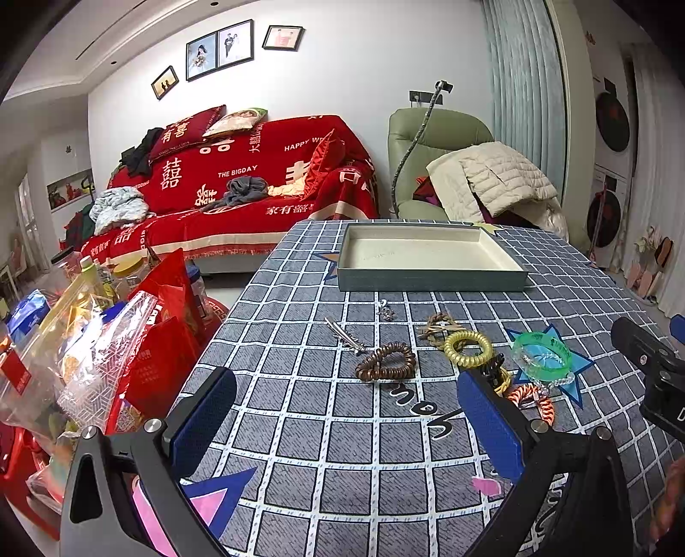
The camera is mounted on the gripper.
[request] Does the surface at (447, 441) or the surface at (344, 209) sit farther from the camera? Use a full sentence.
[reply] Seen from the camera, of the surface at (447, 441) and the surface at (344, 209) the further one is the surface at (344, 209).
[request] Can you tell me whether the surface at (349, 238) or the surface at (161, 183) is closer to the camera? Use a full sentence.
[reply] Between the surface at (349, 238) and the surface at (161, 183), the one that comes first in depth is the surface at (349, 238).
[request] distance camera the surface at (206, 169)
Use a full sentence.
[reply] The photo places the surface at (206, 169) at a depth of 1581 mm.
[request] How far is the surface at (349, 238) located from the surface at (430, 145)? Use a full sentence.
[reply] The 3D distance between the surface at (349, 238) and the surface at (430, 145) comes to 1149 mm.
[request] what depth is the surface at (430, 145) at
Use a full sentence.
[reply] The camera depth at the surface at (430, 145) is 1281 mm.
